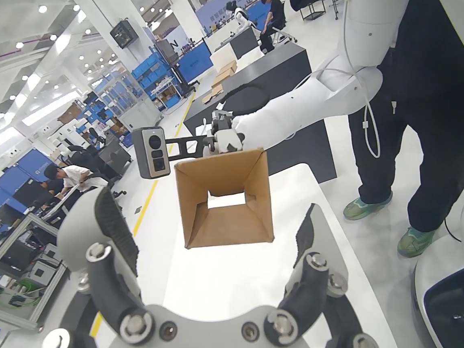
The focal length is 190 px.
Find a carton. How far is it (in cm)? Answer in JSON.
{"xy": [225, 226], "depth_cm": 18.2}
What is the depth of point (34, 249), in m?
2.636
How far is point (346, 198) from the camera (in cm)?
126.7
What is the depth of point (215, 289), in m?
0.578
